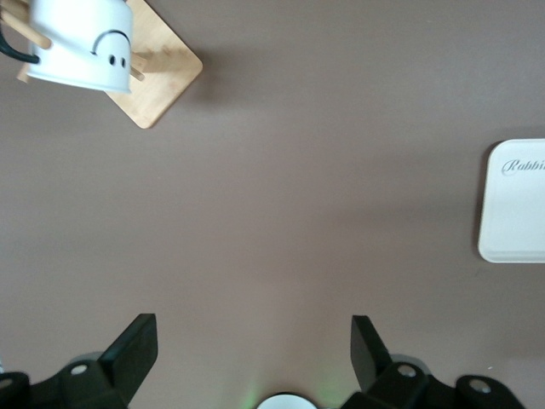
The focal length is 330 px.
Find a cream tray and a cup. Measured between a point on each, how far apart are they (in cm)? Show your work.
Cream tray: pixel (515, 200), depth ≈ 57.3 cm
Cup: pixel (81, 47), depth ≈ 31.6 cm
Offset across the image ≈ 62.6 cm
Depth offset = 57.3 − 31.6 = 25.7 cm
Straight-line distance = √(offset across the image² + depth offset²) = √(62.6² + 25.7²) = 67.7 cm
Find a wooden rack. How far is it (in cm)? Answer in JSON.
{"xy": [157, 81], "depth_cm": 57.1}
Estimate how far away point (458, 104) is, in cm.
55.0
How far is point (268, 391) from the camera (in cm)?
71.2
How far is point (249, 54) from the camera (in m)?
0.558
